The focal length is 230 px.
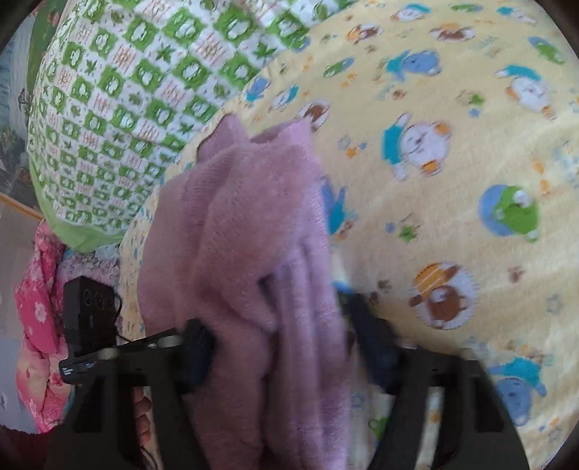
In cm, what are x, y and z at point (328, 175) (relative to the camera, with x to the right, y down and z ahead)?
(2.2, -3.3, 12.4)

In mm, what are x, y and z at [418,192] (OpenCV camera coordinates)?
(57, -19, 88)

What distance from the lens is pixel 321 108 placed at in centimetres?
13.5

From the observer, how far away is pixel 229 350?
0.298ft

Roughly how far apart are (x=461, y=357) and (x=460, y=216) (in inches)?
2.33

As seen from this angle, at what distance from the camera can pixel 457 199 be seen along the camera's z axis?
76 mm

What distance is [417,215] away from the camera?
0.291ft

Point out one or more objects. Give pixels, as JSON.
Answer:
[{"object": "sweater", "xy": [245, 216]}]

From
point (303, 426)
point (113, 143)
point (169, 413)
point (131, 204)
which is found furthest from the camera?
point (131, 204)

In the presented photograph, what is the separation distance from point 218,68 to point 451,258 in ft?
0.934

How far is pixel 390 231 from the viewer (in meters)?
0.098

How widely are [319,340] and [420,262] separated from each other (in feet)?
0.183

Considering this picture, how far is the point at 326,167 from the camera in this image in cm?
12.5

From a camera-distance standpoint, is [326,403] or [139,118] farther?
[139,118]

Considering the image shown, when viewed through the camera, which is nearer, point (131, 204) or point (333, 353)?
point (333, 353)

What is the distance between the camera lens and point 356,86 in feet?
0.387

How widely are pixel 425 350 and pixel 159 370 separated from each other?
3.80 inches

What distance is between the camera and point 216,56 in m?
0.192
